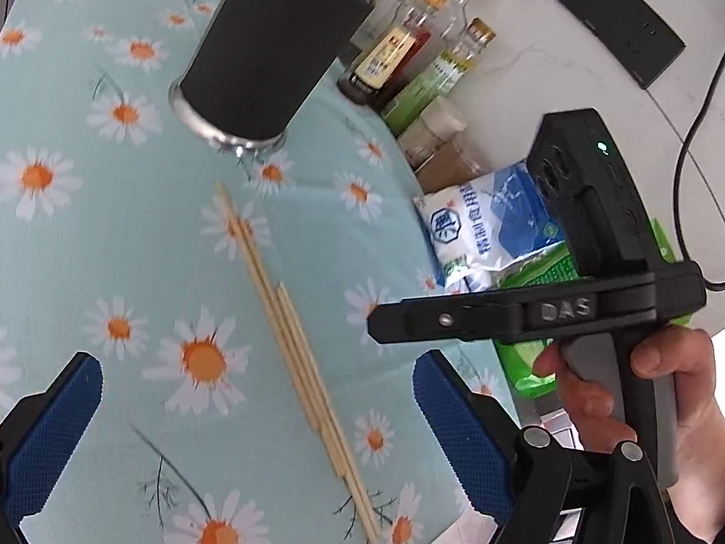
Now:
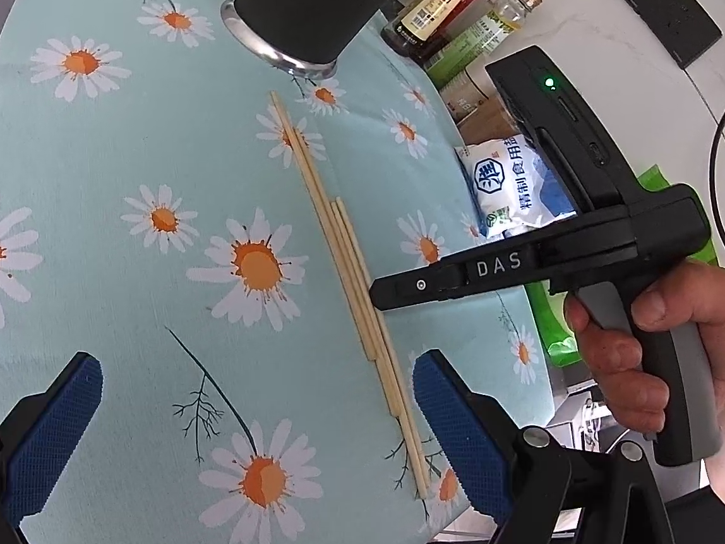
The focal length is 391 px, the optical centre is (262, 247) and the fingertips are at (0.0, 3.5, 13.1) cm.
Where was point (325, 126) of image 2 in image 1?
[271, 207]
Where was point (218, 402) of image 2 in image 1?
[175, 479]
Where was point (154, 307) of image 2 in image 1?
[114, 405]
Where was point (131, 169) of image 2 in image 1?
[88, 283]
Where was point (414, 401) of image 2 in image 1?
[360, 461]
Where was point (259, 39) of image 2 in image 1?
[206, 123]
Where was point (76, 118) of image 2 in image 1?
[36, 237]
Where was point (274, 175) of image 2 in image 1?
[219, 270]
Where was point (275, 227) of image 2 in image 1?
[220, 322]
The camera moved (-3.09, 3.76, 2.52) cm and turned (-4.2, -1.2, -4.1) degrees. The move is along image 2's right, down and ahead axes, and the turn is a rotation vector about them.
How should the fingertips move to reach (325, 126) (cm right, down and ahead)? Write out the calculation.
In image 1: (271, 207)
Lens distortion: too large to triangulate
Depth ≈ 28.3 cm
Right of the camera ≈ 4.8 cm
Down from the camera ≈ -9.1 cm
From the fingertips = (right, down, depth) - fingertips = (4.8, -9.1, 28.3) - (0.0, 3.5, 13.1) = (4.8, -12.6, 15.2) cm
Would closing now pinch that exact spot? no
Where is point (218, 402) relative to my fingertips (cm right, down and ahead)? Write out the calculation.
In image 1: (175, 479)
Lens distortion: too large to triangulate
Depth ≈ 15.9 cm
Right of the camera ≈ -1.9 cm
Down from the camera ≈ 6.7 cm
From the fingertips = (right, down, depth) - fingertips = (-1.9, 6.7, 15.9) - (0.0, 3.5, 13.1) = (-1.9, 3.2, 2.8) cm
Would closing now pinch that exact spot? no
